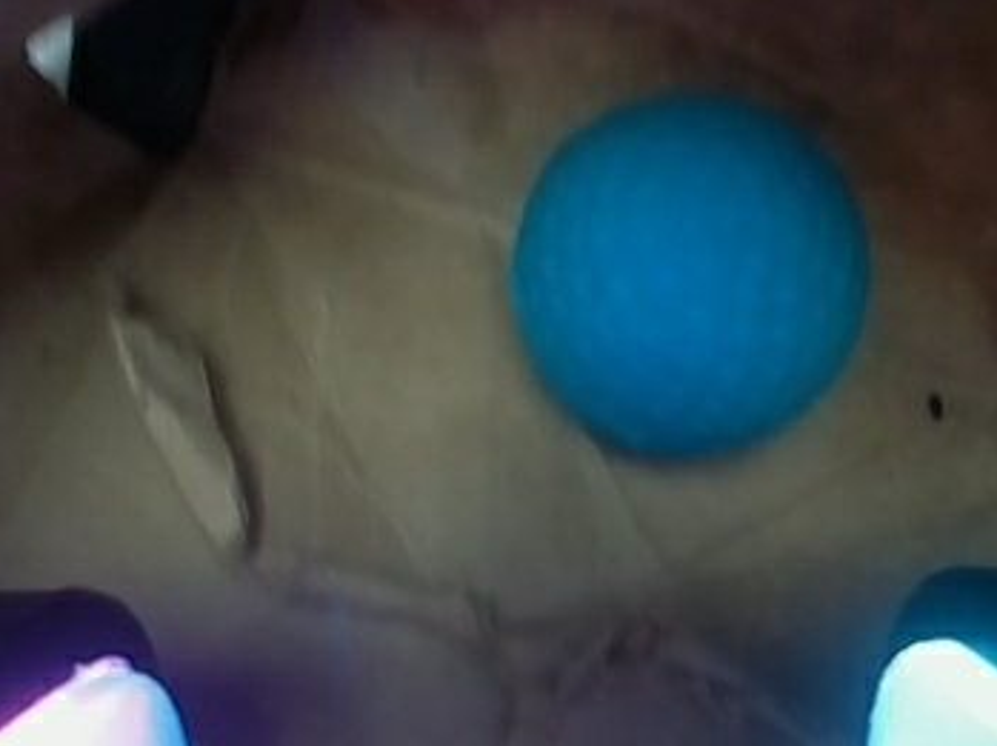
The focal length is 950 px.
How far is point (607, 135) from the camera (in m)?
0.103
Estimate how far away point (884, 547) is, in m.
0.120
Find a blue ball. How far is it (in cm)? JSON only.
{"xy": [695, 247], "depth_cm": 9.6}
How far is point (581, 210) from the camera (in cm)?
10.1
